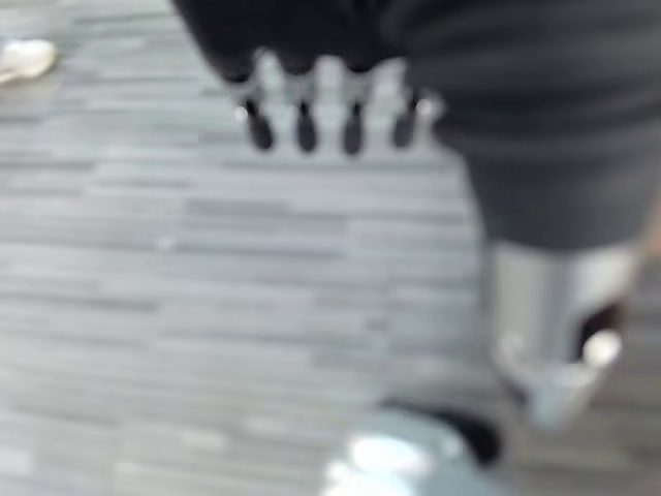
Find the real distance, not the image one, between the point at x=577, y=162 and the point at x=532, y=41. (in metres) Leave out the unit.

0.051

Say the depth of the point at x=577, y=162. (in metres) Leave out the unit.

0.124

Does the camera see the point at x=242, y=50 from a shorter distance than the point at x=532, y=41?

No.

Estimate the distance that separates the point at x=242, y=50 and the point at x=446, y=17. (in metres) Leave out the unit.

0.078

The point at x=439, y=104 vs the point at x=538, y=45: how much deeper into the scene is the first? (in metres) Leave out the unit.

0.029

